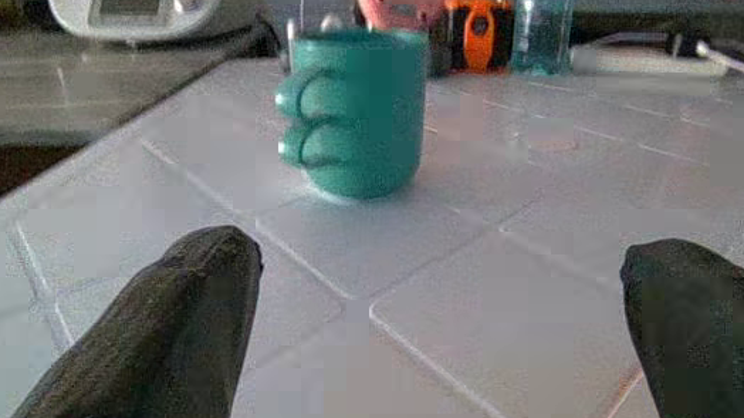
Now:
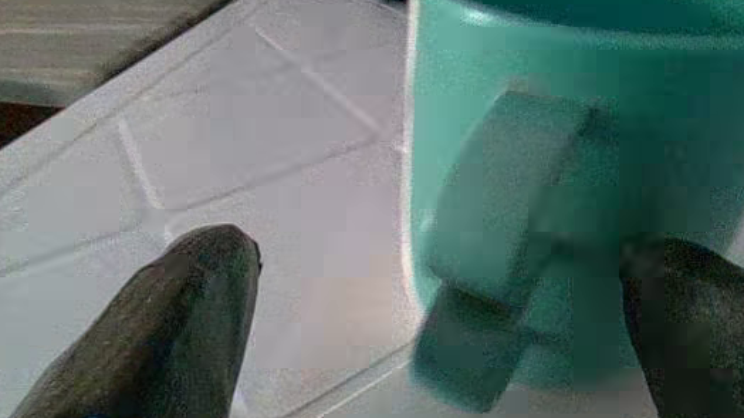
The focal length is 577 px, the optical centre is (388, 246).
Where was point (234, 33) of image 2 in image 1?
[196, 100]
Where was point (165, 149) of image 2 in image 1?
[173, 149]
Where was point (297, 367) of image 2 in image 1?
[261, 203]
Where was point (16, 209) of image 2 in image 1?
[103, 172]
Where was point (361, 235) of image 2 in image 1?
[286, 168]
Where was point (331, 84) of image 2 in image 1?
[262, 119]
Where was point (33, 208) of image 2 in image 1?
[112, 171]
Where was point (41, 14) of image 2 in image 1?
[60, 98]
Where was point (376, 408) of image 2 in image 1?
[297, 209]
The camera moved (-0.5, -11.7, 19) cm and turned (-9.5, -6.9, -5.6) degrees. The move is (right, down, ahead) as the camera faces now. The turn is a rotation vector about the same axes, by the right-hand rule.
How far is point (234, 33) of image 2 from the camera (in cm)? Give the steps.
In image 1: (196, 100)
Lens distortion: small
With the camera's turn undone = (196, 100) rotated by (9.5, 6.9, 5.6) degrees = (282, -16)
Parallax in y = -16 - 33 = -49 px
Pixels from centre = -16 - 246 = -262 px
Depth = (focal length * move down - pixels from centre * move ahead) / parallax = (577 * (-11.7) - (-262) * 19) / (-49) = (-6750.9 - (-4978)) / (-49) = -1772.9 / (-49) = 36.2 cm
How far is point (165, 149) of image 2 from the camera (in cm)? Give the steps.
In image 1: (173, 149)
Lens distortion: small
With the camera's turn undone = (173, 149) rotated by (9.5, 6.9, 5.6) degrees = (256, 35)
Parallax in y = 35 - 149 = -114 px
Pixels from centre = 35 - 246 = -211 px
Depth = (focal length * move down - pixels from centre * move ahead) / parallax = (577 * (-11.7) - (-211) * 19) / (-114) = (-6750.9 - (-4009)) / (-114) = -2741.9 / (-114) = 24.1 cm
